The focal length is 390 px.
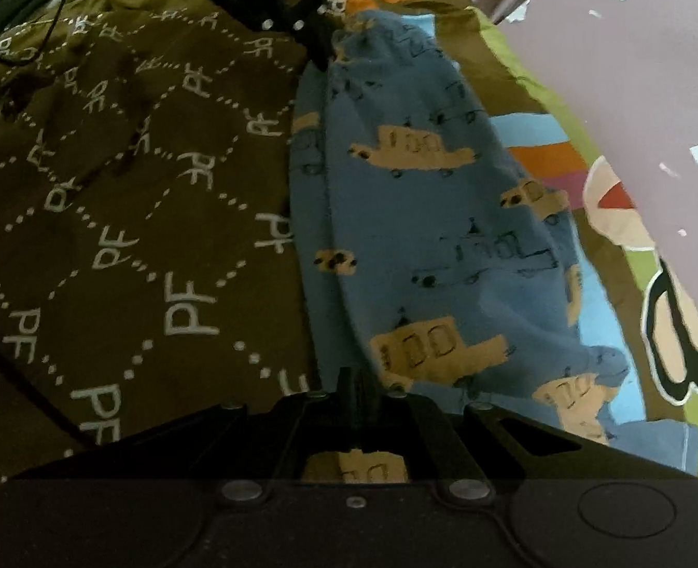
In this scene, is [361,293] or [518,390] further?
[361,293]

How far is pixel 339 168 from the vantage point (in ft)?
0.819

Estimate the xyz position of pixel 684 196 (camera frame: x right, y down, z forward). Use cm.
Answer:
(39.3, -10.4, 31.9)

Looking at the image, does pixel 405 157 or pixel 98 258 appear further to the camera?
pixel 405 157

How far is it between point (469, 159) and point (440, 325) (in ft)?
0.483

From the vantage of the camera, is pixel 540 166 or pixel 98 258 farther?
pixel 540 166

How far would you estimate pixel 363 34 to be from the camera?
0.314m

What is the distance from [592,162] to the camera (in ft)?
1.126

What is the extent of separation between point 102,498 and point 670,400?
0.376m

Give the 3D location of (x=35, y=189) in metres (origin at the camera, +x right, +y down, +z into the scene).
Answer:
(-0.213, -0.064, 0.193)

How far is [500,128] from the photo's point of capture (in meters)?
0.335

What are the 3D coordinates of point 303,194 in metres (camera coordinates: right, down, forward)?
(-0.029, -0.056, 0.238)

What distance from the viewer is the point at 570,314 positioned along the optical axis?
0.745 ft

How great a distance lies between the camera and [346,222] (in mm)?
233

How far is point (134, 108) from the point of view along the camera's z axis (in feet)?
0.779

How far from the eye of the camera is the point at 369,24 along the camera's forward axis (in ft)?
1.056

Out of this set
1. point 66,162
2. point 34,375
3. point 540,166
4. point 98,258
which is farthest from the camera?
point 540,166

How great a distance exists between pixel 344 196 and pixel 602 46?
42.1 centimetres

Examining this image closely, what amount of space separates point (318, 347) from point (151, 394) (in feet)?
0.283

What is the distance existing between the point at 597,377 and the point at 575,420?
0.112 feet

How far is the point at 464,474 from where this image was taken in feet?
0.198

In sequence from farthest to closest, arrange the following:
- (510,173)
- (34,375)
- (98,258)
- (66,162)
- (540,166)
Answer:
1. (540,166)
2. (510,173)
3. (66,162)
4. (98,258)
5. (34,375)

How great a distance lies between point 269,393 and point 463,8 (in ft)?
1.703
